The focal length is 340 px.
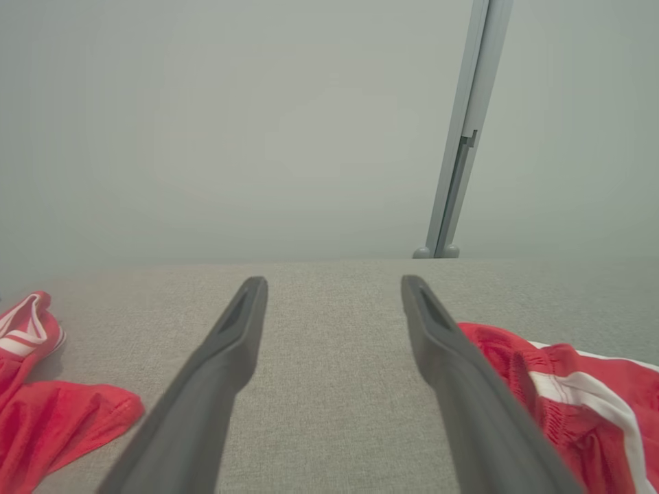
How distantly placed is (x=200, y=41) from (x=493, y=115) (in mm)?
553

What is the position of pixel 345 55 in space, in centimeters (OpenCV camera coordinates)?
(2.8, -32.9, 58.8)

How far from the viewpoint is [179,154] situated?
63.0 cm

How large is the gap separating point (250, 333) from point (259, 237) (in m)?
0.657

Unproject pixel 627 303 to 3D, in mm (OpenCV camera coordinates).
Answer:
(357, 68, 380)

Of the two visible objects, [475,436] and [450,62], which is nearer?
[475,436]

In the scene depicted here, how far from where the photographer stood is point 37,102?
1.840 ft

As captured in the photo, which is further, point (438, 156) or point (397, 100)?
point (438, 156)

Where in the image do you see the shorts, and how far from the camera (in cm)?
[649,431], 18.8 cm

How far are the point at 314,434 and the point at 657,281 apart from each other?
52.1cm

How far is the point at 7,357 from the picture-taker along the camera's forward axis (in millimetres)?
236

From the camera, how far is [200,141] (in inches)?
24.58

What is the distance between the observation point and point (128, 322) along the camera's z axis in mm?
337

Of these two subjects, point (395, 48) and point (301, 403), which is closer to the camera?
point (301, 403)

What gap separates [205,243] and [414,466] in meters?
0.615

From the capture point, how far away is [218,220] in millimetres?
697

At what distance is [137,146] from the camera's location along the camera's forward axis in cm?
61.4

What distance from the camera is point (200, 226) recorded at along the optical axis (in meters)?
0.698
